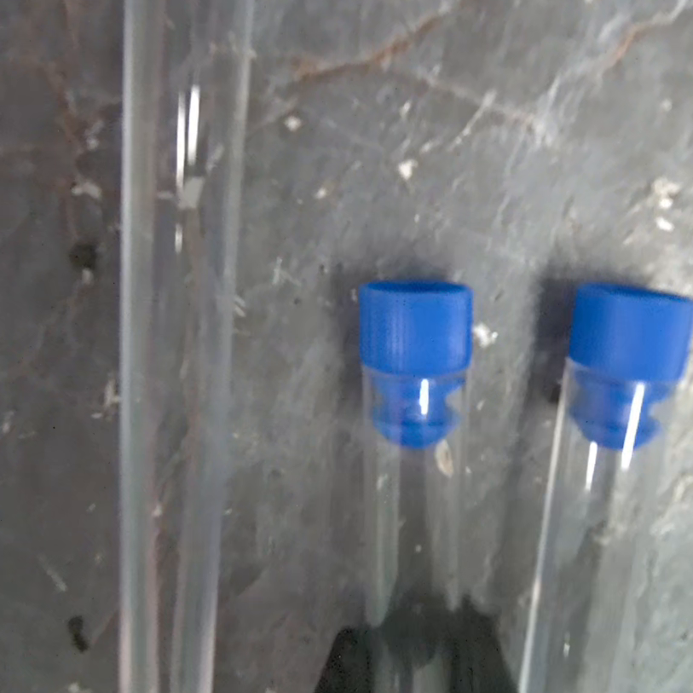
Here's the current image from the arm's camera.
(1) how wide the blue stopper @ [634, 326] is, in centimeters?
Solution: 1.5 cm.
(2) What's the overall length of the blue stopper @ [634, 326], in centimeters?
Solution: 2.2 cm.
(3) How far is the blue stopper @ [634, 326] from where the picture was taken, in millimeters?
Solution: 75 mm.
